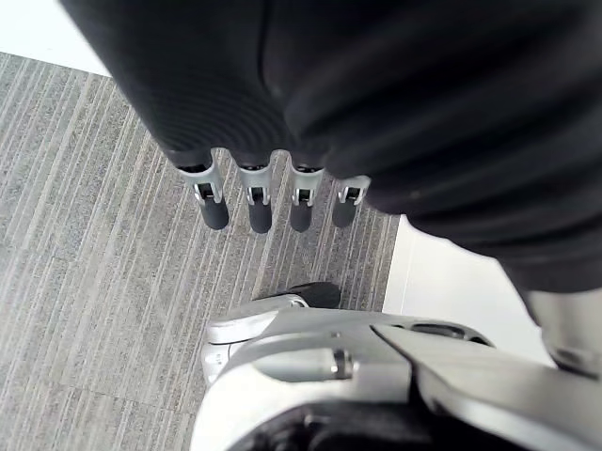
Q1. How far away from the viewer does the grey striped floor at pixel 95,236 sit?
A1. 52.0 cm from the camera.

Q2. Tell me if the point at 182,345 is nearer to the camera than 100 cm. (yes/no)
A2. yes

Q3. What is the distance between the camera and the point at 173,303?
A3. I'd say 51.8 cm.

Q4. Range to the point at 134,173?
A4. 54.8 cm from the camera.

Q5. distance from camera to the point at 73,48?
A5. It's roughly 56.1 cm from the lens.

